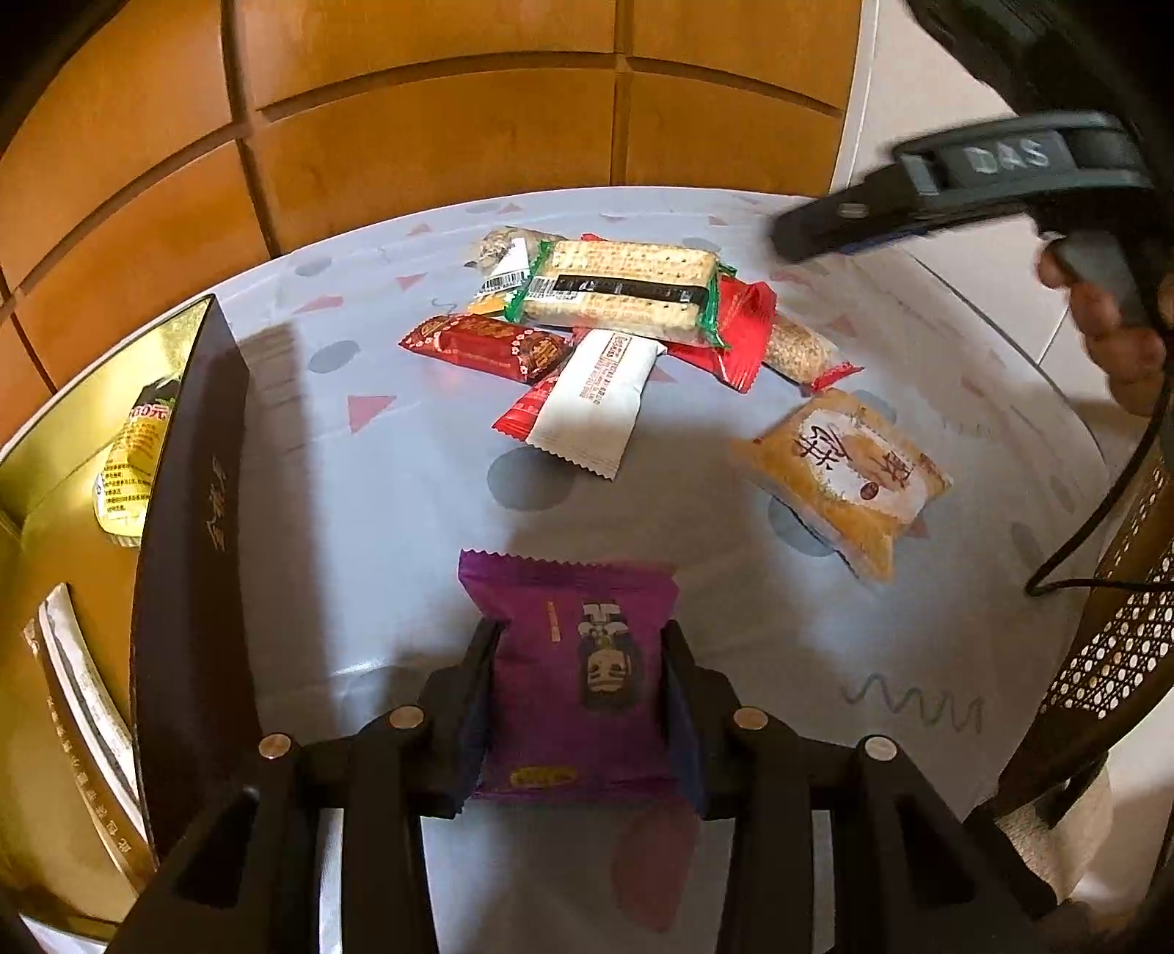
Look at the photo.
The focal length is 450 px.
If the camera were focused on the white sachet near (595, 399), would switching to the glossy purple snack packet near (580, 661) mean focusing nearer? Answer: Yes
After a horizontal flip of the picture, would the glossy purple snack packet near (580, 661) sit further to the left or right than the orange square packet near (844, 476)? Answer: Right
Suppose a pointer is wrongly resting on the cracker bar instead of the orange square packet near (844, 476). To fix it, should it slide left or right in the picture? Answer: Right
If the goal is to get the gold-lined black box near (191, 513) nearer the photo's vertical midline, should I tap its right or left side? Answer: Left
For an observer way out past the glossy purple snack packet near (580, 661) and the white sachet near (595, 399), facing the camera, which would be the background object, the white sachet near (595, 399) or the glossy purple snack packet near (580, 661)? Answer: The glossy purple snack packet
